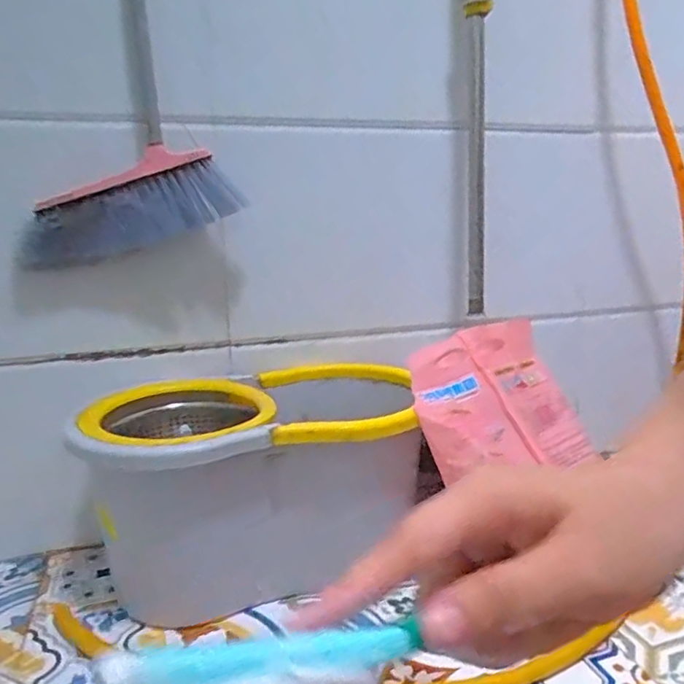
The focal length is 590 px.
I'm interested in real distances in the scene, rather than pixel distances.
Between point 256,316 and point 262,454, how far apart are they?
1.023 ft

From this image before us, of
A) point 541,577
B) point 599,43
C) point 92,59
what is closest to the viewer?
point 541,577

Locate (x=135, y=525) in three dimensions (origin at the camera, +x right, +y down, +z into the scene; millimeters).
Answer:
(-208, 185, 592)

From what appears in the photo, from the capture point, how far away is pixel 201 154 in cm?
70.9

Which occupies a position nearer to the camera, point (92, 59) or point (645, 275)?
point (92, 59)

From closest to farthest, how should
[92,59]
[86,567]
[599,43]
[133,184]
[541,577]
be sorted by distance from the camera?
[541,577] → [92,59] → [133,184] → [86,567] → [599,43]

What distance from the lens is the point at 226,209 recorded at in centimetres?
74.1

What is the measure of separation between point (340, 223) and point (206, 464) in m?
0.43

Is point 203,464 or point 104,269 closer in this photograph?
point 203,464

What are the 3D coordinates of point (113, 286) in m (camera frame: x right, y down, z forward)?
(-0.294, -0.072, 0.753)

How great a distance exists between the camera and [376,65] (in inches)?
47.18

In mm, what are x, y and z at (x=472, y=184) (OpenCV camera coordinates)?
(184, -221, 825)

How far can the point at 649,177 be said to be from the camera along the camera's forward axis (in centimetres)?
100.2

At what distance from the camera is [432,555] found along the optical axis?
0.20 meters

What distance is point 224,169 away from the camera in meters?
0.73

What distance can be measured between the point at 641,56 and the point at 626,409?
0.56 metres

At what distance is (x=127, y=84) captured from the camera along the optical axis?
0.66 meters

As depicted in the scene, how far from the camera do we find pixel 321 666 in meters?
0.17

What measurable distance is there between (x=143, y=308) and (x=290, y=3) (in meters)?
0.49

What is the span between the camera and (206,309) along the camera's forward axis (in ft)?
2.75

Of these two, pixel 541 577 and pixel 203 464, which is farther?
pixel 203 464

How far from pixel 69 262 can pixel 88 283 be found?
0.129ft

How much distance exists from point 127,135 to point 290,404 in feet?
1.38
